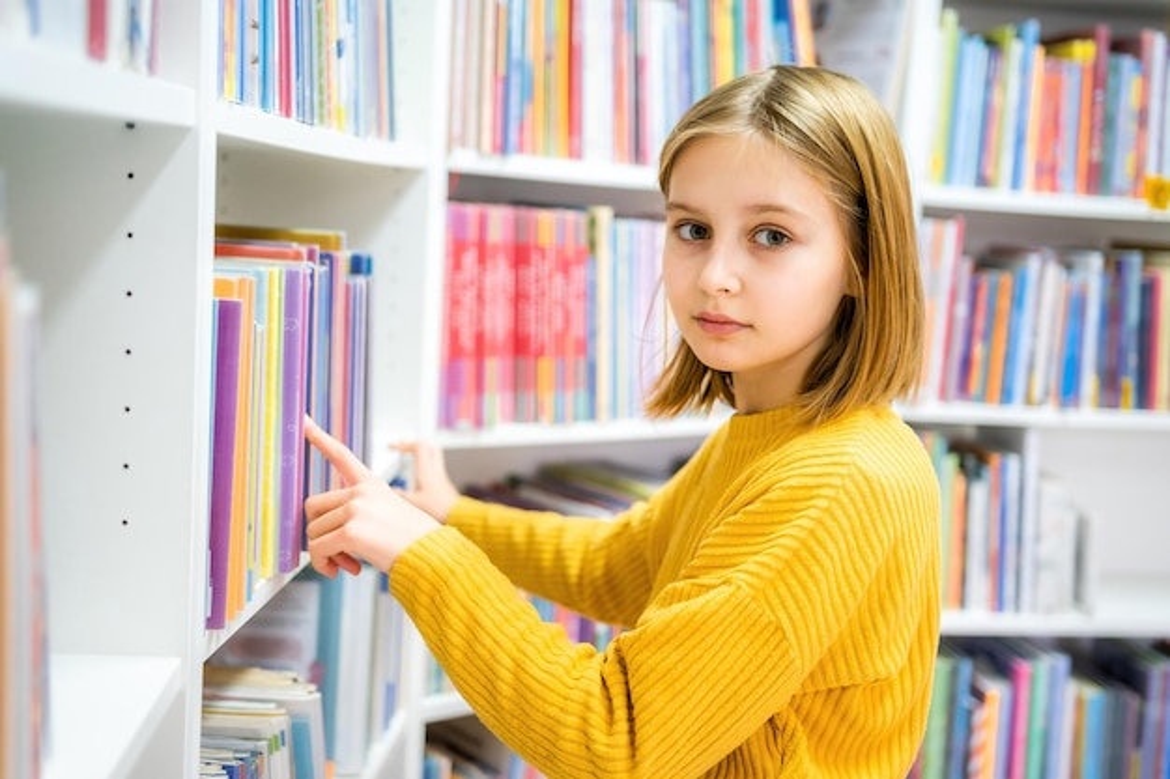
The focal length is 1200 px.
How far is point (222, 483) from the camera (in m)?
0.858
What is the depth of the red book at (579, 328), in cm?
166.1
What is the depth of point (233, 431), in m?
0.898
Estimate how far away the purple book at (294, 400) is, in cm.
101.0
